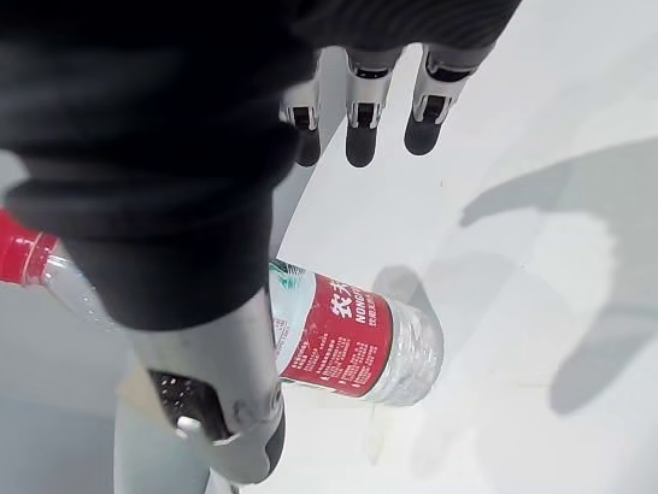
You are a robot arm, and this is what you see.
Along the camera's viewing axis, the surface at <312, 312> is 17.2 centimeters out.
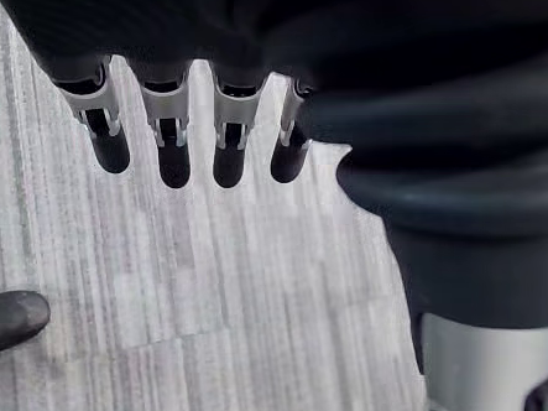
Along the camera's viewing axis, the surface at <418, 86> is 5.2 centimeters out.
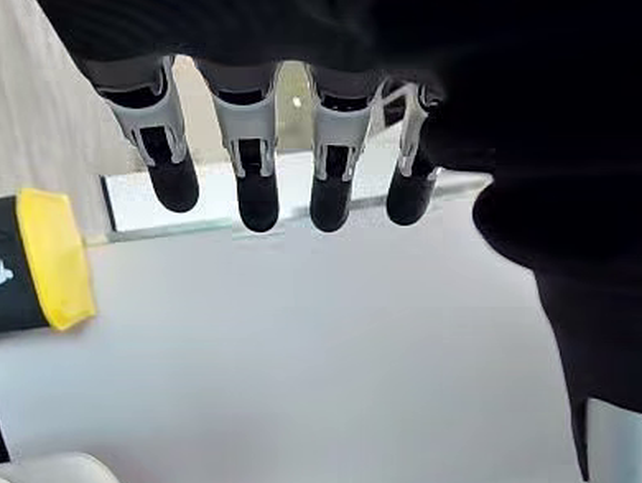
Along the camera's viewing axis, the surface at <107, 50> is 7.9 centimeters out.
